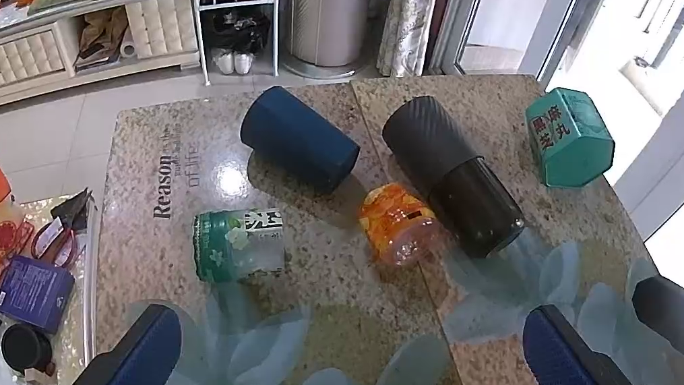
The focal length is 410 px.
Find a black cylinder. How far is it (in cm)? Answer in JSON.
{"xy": [448, 172], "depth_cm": 40.0}
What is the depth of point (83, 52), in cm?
151.3
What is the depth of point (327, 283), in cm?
38.5
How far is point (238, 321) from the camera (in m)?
0.350
